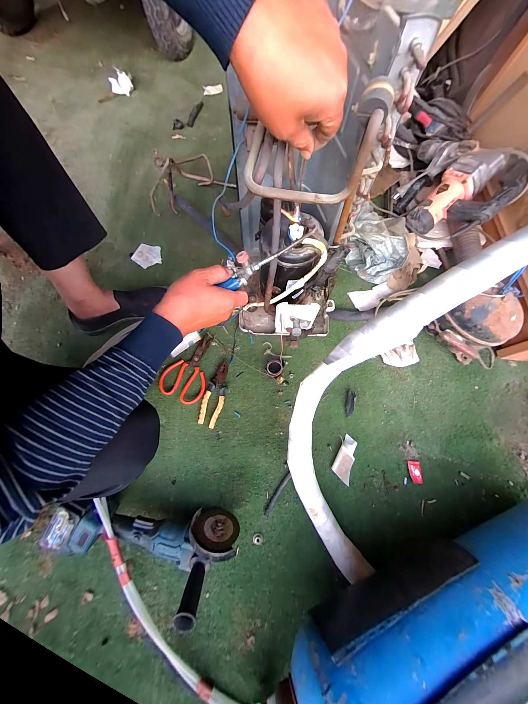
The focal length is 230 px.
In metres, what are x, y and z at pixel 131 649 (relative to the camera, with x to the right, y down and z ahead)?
(-0.269, 0.604, 0.471)

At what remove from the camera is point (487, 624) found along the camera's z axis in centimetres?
35.4

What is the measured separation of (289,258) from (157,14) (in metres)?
1.468

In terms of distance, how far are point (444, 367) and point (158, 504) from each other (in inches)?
33.31

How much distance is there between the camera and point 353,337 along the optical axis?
1.142 ft

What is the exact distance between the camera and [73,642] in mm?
465

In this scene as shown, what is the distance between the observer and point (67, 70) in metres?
1.182

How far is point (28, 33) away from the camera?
1262 mm

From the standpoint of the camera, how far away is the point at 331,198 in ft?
1.011

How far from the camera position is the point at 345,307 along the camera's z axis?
28.68 inches

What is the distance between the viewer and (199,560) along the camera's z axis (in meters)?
0.437

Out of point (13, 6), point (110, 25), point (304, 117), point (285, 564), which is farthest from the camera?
point (110, 25)

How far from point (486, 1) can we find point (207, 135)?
125.1 cm

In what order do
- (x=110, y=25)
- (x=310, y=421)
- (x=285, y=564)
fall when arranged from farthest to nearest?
(x=110, y=25)
(x=285, y=564)
(x=310, y=421)

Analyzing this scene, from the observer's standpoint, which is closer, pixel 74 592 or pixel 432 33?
pixel 432 33

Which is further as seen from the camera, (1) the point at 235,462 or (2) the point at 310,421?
(1) the point at 235,462

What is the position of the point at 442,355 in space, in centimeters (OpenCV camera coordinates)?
(52.6, 1.0, 68.4)

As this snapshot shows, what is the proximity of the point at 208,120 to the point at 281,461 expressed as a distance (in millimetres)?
1440

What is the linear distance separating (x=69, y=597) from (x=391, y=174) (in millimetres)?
1451

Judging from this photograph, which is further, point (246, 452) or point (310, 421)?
point (246, 452)

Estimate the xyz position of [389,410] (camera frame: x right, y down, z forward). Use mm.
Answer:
(345, 159, 635)

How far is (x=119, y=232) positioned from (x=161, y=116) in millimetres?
711

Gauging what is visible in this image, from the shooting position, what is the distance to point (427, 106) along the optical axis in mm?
802
